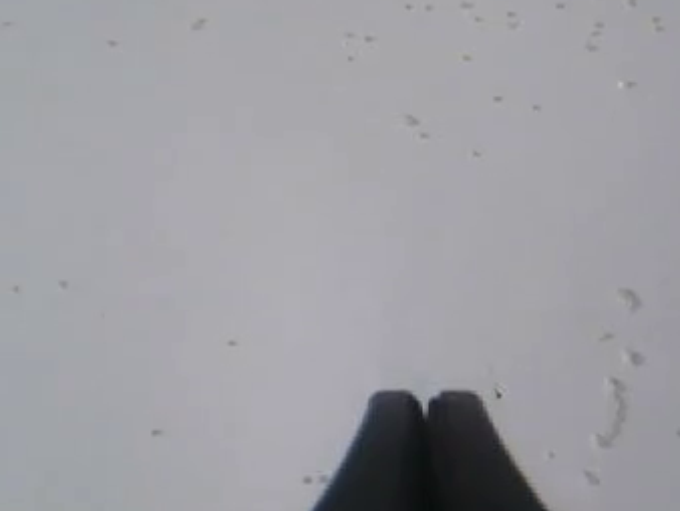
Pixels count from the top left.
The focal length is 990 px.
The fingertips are 5.9 in off the table.
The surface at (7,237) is 0.0 in above the table.
